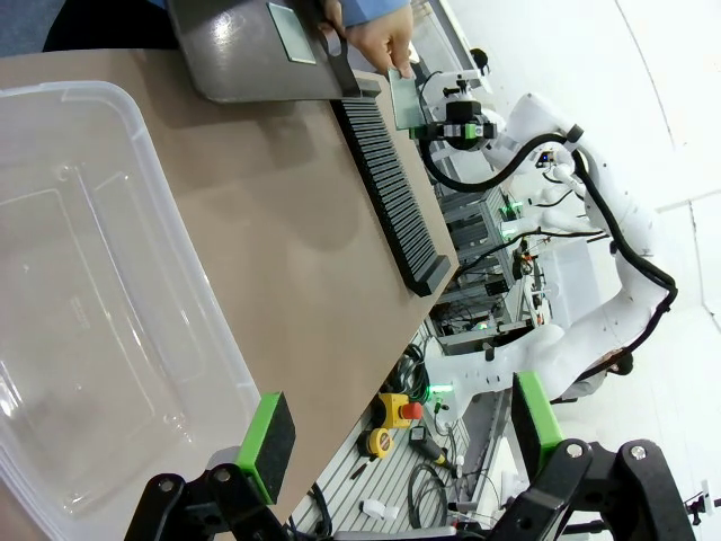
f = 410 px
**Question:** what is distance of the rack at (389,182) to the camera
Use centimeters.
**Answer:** 86.2 centimeters

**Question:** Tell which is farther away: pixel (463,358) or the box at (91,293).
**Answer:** pixel (463,358)

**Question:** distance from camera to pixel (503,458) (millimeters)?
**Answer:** 1242 millimeters

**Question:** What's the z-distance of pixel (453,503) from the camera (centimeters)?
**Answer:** 107.6 centimeters

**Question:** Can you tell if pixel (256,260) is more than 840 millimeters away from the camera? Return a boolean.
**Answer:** false

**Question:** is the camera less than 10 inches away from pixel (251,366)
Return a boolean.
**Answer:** false

